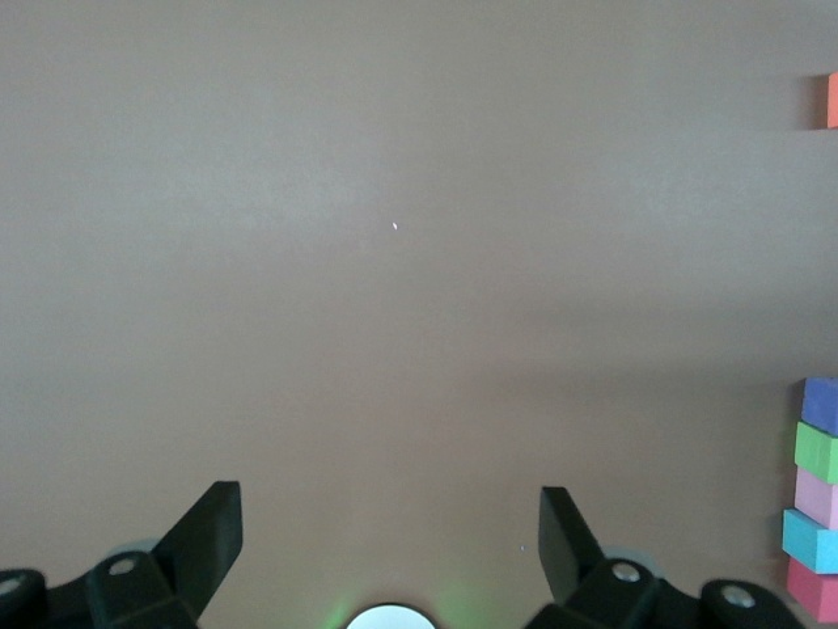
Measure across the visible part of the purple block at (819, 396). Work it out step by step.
Real size: about 6.6 cm
Edge pixels: (819, 378), (819, 429)
Size in the image = 429 - 378 = 51 px
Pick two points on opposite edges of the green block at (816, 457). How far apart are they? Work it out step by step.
Real size: about 6.2 cm
Edge pixels: (816, 429), (816, 476)
Size in the image = 476 - 429 = 47 px
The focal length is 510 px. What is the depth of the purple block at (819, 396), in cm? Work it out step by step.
Depth = focal length * real size / size in the image = 510 * 6.6 / 51 = 66.0 cm
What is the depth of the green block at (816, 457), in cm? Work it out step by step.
Depth = focal length * real size / size in the image = 510 * 6.2 / 47 = 67.3 cm
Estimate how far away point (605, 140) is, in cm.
62.8
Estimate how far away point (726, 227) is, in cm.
64.3
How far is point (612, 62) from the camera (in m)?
0.614
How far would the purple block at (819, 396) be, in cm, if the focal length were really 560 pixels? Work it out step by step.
Depth = focal length * real size / size in the image = 560 * 6.6 / 51 = 72.5 cm
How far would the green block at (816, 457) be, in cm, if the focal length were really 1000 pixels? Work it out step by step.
Depth = focal length * real size / size in the image = 1000 * 6.2 / 47 = 131.9 cm
